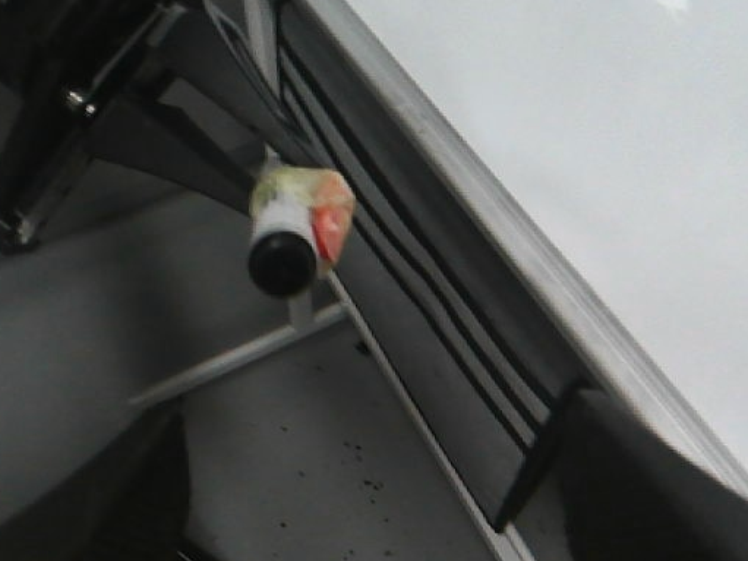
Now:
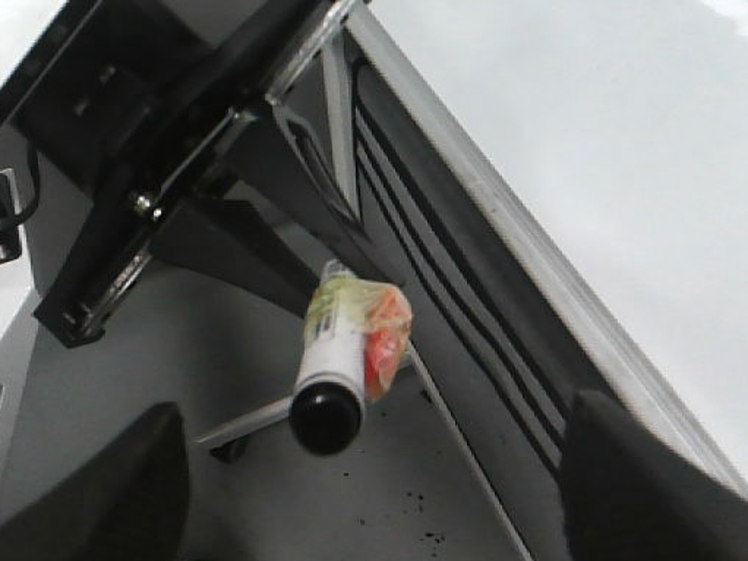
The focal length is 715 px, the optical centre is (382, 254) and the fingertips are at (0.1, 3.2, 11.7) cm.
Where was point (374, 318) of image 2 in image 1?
[317, 197]
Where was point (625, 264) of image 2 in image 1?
[548, 176]
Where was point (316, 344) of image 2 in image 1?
[267, 209]
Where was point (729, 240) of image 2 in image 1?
[643, 150]
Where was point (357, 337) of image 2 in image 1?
[304, 209]
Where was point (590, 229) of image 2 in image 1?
[514, 145]
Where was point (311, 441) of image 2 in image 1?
[271, 284]
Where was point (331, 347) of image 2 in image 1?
[282, 209]
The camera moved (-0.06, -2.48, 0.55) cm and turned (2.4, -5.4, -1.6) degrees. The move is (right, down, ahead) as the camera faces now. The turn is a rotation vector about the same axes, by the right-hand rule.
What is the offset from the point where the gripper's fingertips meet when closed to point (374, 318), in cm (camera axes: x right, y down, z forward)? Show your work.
Match in image 1: (317, 197)
Lens distortion: small
Corrected for the turn = (317, 197) rotated by (-2.4, 5.4, 1.6) degrees = (386, 226)
Parallax in y = 226 - 318 = -92 px
Pixels from centre = 226 - 254 = -28 px
Depth = (focal length * move down - pixels from centre * move ahead) / parallax = (715 * (-2.48) - (-28) * 0.55) / (-92) = (-1773.2 - (-15.4)) / (-92) = -1757.8 / (-92) = 19.1 cm
Right of the camera = (x - centre x) * depth / focal length = (374 - 382) * 19.1 / 715 = -0.2 cm
Down from the camera = (y - centre y) * depth / focal length = (318 - 254) * 19.1 / 715 = 1.7 cm
Offset = (right, down, depth) - fingertips = (-0.2, 1.7, 19.1) - (0.1, 3.2, 11.7) = (-0.3, -1.5, 7.4) cm
Between the fingers? no
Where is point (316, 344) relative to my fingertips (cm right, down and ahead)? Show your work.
Match in image 1: (267, 209)
Lens distortion: small
Corrected for the turn = (267, 209) rotated by (-2.4, 5.4, 1.6) degrees = (336, 237)
Parallax in y = 237 - 344 = -107 px
Pixels from centre = 237 - 254 = -17 px
Depth = (focal length * move down - pixels from centre * move ahead) / parallax = (715 * (-2.48) - (-17) * 0.55) / (-107) = (-1773.2 - (-9.35)) / (-107) = -1763.85 / (-107) = 16.5 cm
Right of the camera = (x - centre x) * depth / focal length = (316 - 382) * 16.5 / 715 = -1.5 cm
Down from the camera = (y - centre y) * depth / focal length = (344 - 254) * 16.5 / 715 = 2.1 cm
Offset = (right, down, depth) - fingertips = (-1.5, 2.1, 16.5) - (0.1, 3.2, 11.7) = (-1.6, -1.1, 4.8) cm
Between the fingers? no
